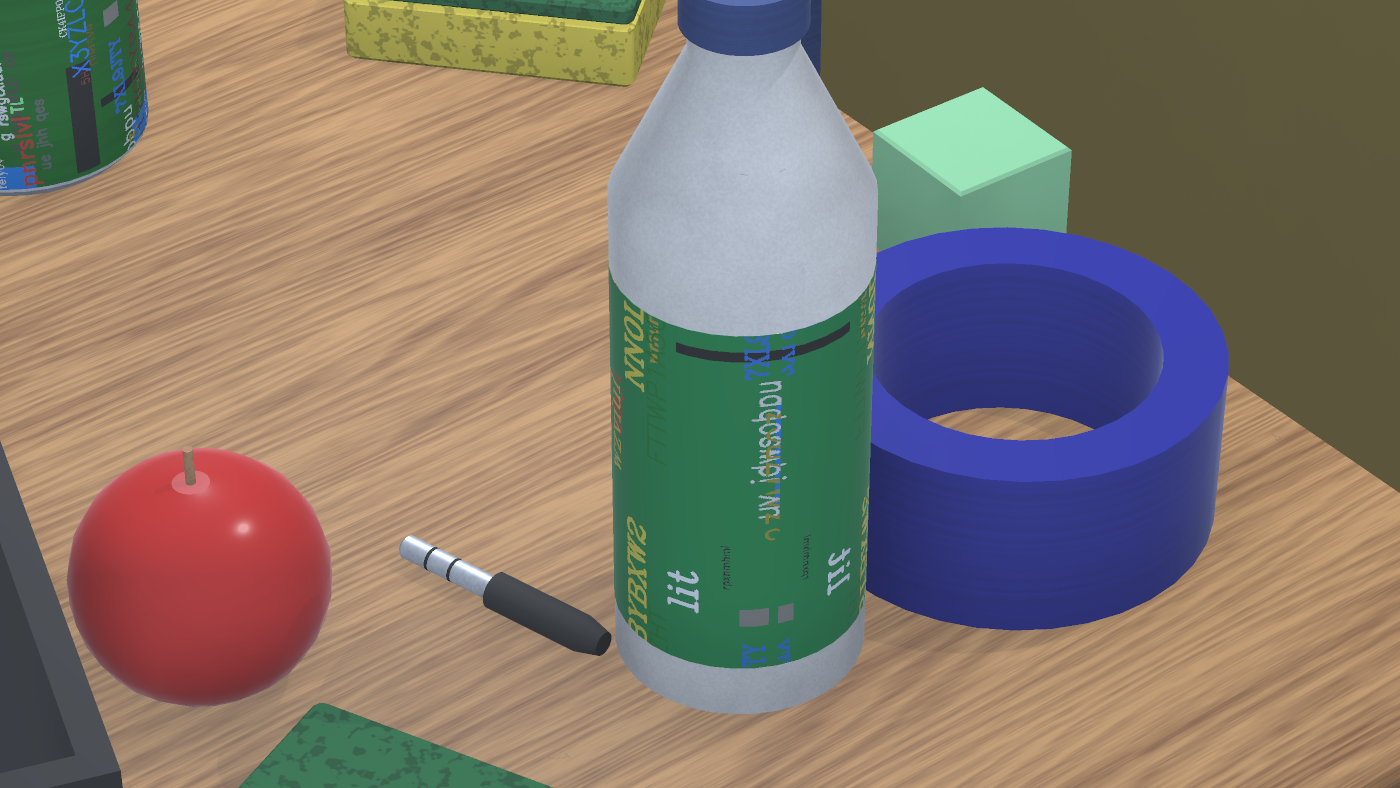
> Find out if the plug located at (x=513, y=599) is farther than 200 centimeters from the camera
No.
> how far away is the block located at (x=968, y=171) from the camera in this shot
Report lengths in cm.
Roughly 110 centimeters.
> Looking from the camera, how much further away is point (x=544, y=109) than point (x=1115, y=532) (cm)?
Roughly 20 centimeters.
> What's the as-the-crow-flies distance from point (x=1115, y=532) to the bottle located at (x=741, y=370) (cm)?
Roughly 13 centimeters.
